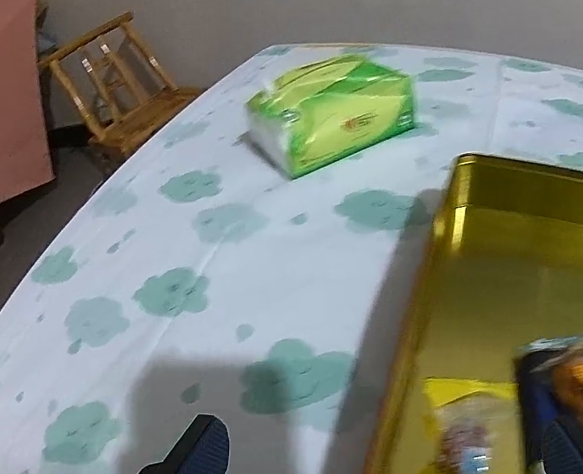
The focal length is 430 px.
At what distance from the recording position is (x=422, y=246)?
0.28m

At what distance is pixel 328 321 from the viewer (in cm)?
25.3

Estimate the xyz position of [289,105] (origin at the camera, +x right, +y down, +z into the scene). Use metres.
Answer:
(-0.005, -0.111, 0.354)

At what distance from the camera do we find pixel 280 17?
4.183ft

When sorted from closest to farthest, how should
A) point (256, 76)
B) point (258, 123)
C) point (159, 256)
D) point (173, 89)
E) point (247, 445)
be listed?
point (247, 445)
point (159, 256)
point (258, 123)
point (256, 76)
point (173, 89)

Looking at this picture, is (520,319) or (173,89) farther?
(173,89)

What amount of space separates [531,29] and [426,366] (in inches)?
44.46

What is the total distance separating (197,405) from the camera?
0.758 ft

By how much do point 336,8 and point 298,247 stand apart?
1129 millimetres

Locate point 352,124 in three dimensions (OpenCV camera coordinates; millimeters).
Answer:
(48, -95, 352)

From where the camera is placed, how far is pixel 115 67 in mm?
1417

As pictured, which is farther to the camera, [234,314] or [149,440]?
[234,314]

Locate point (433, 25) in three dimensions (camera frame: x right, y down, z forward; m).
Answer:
(0.368, -0.620, 1.084)

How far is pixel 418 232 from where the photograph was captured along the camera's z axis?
0.952 feet

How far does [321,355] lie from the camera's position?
0.24m

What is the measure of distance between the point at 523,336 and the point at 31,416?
1.092 feet

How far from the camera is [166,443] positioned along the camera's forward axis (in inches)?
8.55

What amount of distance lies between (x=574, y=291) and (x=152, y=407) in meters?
0.27

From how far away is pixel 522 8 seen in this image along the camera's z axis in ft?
3.04

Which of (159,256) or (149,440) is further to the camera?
(159,256)

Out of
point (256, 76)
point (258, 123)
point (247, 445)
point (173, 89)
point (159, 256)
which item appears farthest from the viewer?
point (173, 89)

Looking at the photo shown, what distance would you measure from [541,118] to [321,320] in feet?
1.04
